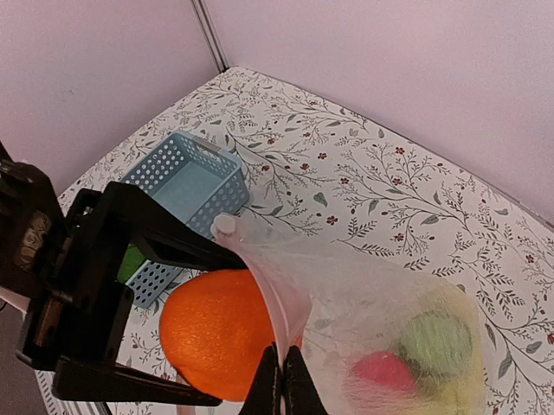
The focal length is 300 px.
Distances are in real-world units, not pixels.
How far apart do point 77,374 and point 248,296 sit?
0.088 meters

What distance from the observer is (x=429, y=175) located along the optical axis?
1.510 ft

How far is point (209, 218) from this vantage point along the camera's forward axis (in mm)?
446

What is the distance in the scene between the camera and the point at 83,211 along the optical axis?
0.134 metres

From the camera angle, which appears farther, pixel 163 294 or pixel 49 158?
pixel 49 158

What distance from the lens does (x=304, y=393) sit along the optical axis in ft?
0.210

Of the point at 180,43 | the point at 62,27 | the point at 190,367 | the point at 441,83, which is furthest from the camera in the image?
the point at 180,43

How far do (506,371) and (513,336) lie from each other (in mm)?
48

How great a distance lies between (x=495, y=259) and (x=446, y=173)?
175 millimetres

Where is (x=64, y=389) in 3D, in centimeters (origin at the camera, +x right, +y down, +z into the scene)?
(-9.4, 8.1, 8.8)

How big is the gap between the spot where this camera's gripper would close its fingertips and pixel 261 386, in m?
0.027

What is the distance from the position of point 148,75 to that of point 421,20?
723 mm

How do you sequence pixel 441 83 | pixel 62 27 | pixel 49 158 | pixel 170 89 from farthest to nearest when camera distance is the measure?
pixel 170 89 → pixel 49 158 → pixel 62 27 → pixel 441 83

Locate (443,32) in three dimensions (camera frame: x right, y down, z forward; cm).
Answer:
(23.9, -25.1, 33.0)

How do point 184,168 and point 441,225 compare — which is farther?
point 184,168

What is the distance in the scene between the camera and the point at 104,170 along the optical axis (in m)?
0.687

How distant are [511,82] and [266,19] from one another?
53.3 centimetres

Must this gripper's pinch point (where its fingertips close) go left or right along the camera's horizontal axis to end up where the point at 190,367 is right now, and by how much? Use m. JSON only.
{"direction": "left", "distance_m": 0.040}

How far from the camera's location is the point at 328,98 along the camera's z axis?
64.4 cm

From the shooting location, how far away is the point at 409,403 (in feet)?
0.830

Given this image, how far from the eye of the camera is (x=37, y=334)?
0.319 ft

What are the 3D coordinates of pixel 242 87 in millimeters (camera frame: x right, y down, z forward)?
(-96, -319, 754)

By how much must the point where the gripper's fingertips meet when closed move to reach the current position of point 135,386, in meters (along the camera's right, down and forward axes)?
(-0.065, 0.029, 0.011)

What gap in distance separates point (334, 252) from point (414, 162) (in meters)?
0.226

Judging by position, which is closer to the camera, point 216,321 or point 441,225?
point 216,321

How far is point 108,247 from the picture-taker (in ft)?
0.433

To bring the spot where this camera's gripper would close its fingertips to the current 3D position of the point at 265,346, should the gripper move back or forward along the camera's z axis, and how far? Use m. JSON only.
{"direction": "forward", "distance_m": 0.020}
